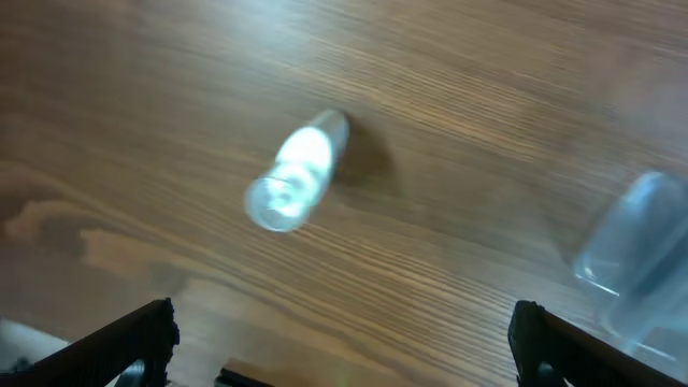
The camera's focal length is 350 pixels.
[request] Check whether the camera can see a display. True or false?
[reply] false
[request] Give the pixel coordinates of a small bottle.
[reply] x=296, y=173
